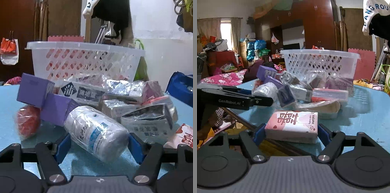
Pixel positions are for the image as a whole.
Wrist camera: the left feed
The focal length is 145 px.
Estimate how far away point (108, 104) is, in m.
0.213
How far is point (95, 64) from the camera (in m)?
0.304
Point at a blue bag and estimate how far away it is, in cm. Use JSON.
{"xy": [187, 91], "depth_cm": 61.8}
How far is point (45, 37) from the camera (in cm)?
237.4
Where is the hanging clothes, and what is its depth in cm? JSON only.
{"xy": [110, 2], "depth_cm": 114.4}
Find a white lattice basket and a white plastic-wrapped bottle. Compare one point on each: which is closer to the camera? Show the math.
White lattice basket: pixel (87, 58), depth ≈ 29.1 cm
White plastic-wrapped bottle: pixel (97, 132), depth ≈ 13.6 cm
Compare the depths: 13.6 < 29.1
Answer: white plastic-wrapped bottle
